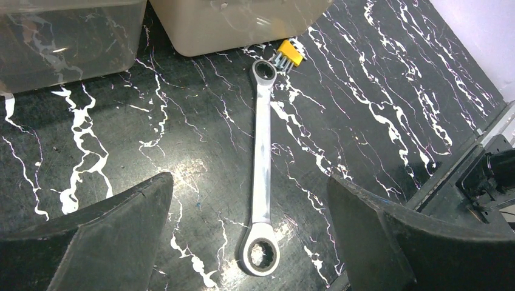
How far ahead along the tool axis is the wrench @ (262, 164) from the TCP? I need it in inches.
3.0 inches
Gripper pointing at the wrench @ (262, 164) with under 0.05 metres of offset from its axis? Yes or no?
no
